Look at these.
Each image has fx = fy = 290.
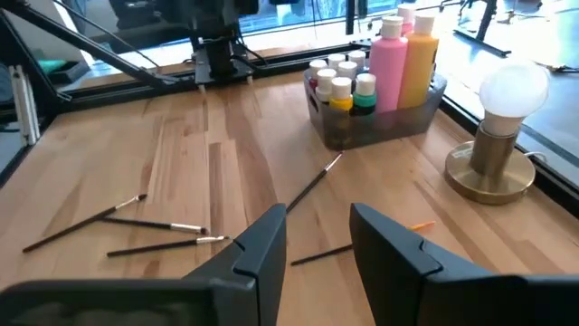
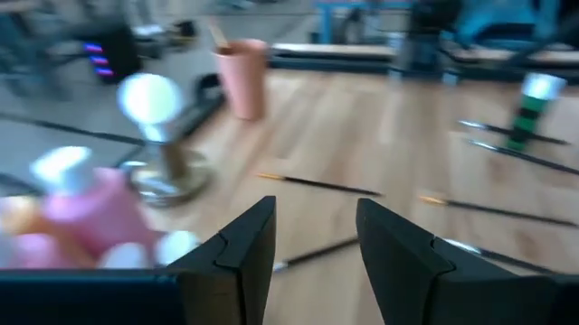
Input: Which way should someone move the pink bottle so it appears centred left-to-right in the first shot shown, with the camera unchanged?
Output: left
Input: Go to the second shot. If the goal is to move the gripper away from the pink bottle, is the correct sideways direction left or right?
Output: right
